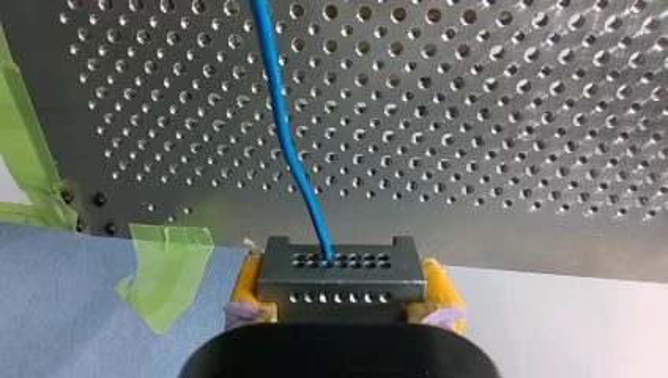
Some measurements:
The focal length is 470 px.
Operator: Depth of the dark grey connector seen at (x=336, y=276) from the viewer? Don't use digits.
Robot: twelve centimetres
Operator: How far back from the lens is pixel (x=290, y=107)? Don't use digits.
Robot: thirty-two centimetres
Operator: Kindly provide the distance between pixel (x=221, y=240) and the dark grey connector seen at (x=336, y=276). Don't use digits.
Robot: twenty-nine centimetres
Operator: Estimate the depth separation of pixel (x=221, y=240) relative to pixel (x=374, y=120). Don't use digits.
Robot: eight centimetres
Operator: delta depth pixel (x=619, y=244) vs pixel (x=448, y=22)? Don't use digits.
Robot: eight centimetres
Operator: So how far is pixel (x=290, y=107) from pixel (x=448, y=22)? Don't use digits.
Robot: eleven centimetres
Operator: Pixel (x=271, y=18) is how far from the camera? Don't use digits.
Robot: twenty-eight centimetres
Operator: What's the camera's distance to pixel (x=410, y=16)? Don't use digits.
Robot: twenty-seven centimetres
